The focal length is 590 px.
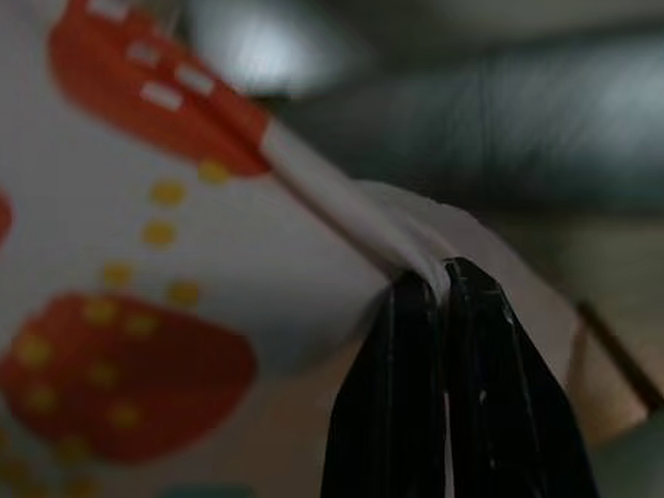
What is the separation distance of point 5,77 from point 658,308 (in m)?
0.92

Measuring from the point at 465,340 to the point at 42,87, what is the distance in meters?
0.08

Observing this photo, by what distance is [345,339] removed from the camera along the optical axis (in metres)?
0.10

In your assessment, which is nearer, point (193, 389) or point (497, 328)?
point (497, 328)

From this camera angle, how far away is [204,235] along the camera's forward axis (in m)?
0.10

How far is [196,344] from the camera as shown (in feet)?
0.35

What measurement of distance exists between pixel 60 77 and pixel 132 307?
1.55 inches

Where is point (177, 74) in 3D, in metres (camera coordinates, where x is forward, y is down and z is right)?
(0.096, -0.028, -0.024)

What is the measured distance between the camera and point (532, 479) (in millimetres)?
67

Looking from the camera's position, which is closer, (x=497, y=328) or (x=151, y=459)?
(x=497, y=328)

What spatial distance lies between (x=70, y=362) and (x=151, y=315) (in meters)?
0.02

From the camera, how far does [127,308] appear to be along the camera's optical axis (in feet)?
0.35

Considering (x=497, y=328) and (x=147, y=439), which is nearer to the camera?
(x=497, y=328)

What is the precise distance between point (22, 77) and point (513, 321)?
86mm

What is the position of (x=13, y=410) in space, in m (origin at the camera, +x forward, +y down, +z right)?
(0.117, 0.030, -0.059)

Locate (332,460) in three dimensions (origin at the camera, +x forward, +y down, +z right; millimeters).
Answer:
(76, 27, 0)

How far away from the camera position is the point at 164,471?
0.12 meters

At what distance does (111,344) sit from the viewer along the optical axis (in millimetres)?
109

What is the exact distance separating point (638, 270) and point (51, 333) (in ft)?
2.86

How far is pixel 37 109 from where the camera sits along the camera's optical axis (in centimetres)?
9.7

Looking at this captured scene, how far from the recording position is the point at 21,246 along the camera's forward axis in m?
0.10
